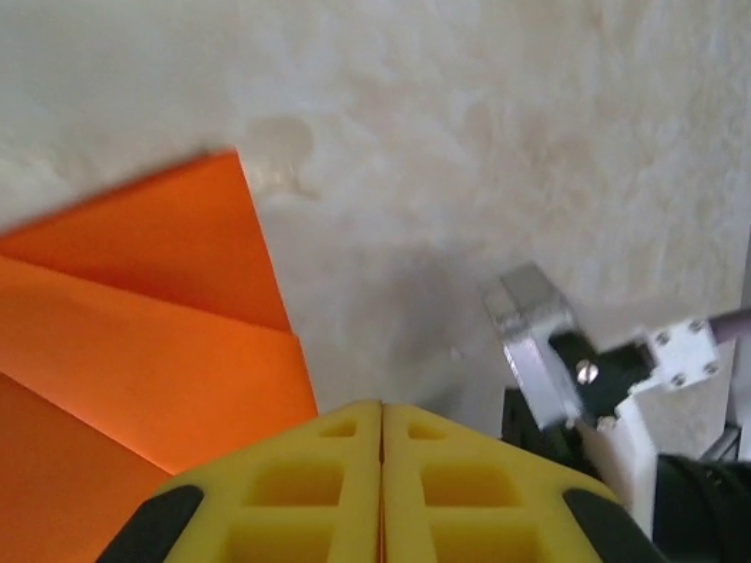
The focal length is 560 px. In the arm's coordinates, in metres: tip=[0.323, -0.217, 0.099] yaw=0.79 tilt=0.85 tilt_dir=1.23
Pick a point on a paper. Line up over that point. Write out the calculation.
Paper: at (118, 335)
Going straight down, the gripper lands at: (169, 326)
Error right in the image ≈ -0.013 m
Error up in the image ≈ 0.000 m
Image right, in the arm's axes = (cos(yaw), sin(yaw)) = (cos(0.79), sin(0.79)) = (0.704, 0.710)
Image up, in the arm's axes = (-sin(yaw), cos(yaw)) = (-0.710, 0.704)
Move = error right × image right + error up × image up = -0.013 × (0.704, 0.710) + 0.000 × (-0.710, 0.704) = (-0.009, -0.009) m
New position = tip + move = (0.323, -0.217) + (-0.009, -0.009) = (0.314, -0.226) m
Length of the move = √((-0.009)² + (-0.009)²) = 0.013 m
Already lined up (within 0.02 m)? 0.013 < 0.02, so yes
